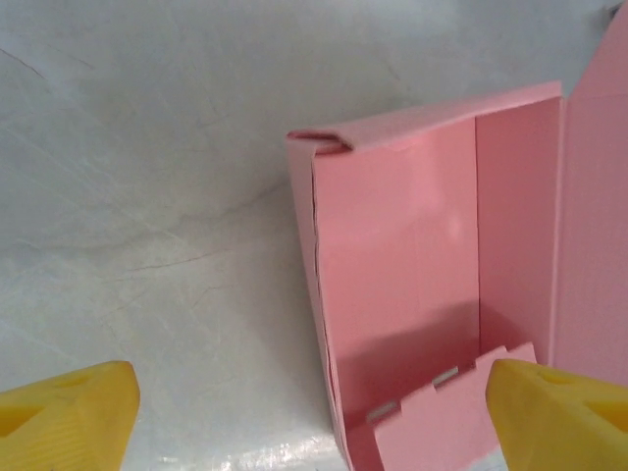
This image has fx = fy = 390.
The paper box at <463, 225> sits 15 centimetres from the gripper's fingertips.
